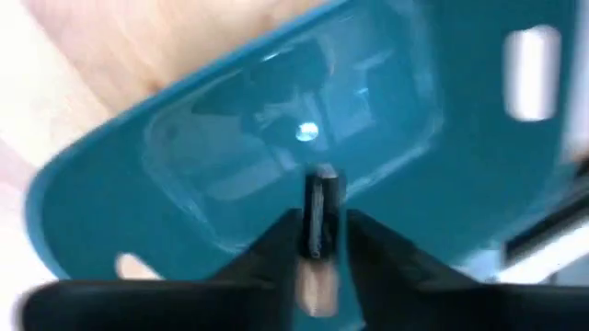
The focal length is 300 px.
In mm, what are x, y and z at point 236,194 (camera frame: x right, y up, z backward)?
(-37, -16, -184)

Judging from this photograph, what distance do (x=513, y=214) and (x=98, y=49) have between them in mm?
234

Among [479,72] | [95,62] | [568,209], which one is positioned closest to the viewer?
[95,62]

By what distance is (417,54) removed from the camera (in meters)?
0.180

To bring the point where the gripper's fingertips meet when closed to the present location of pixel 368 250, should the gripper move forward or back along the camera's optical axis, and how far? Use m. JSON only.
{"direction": "back", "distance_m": 0.029}

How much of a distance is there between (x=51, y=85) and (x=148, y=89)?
0.041m

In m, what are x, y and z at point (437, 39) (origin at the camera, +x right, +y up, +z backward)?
(0.083, 0.076, -0.175)

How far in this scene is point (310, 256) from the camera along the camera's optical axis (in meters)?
0.091

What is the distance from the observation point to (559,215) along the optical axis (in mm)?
308

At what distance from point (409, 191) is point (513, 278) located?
0.249m

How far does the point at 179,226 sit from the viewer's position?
0.552 feet

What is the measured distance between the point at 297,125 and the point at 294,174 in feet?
0.105

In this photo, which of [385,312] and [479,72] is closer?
[385,312]

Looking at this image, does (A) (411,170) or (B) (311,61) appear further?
(A) (411,170)

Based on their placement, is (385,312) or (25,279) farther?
(25,279)

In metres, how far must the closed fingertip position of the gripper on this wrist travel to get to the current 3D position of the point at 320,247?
0.020

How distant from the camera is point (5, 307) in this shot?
0.601 feet

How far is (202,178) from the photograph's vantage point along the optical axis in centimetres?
17.1

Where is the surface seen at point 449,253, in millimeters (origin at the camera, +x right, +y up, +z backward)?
(89, -50, -172)

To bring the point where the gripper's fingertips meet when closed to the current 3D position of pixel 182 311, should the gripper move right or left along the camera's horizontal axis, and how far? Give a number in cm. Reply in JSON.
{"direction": "left", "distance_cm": 2.4}

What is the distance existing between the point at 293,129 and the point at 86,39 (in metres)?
0.109

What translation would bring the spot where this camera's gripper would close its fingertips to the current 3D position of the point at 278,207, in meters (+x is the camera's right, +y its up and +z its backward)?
(-0.023, -0.007, -0.088)

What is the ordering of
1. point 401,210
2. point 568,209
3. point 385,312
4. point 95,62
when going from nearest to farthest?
point 385,312
point 95,62
point 401,210
point 568,209

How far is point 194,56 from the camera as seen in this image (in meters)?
0.151

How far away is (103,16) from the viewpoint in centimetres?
13.2

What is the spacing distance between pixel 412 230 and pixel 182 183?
0.463ft

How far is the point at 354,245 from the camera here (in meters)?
0.091
